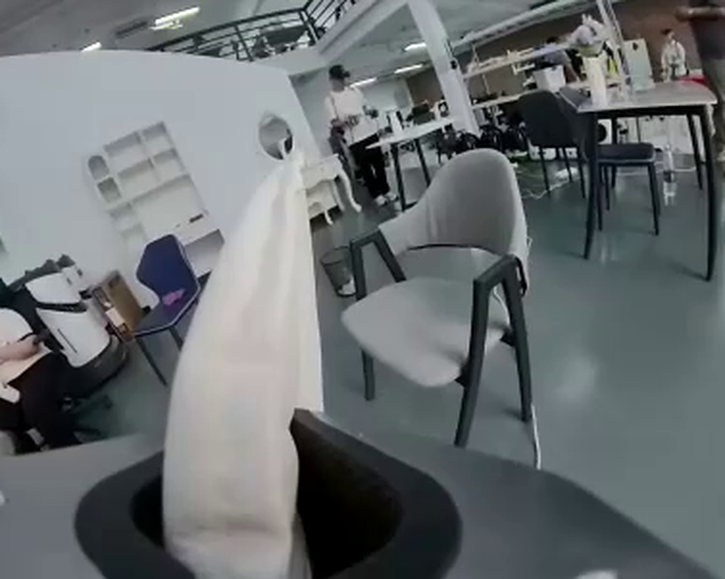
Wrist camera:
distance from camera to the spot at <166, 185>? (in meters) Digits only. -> 2.442
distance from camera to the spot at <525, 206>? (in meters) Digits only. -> 2.179
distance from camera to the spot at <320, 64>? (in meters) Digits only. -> 4.583
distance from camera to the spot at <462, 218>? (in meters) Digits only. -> 0.850
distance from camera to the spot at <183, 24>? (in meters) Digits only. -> 4.375
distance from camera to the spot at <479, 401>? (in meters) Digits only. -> 1.011
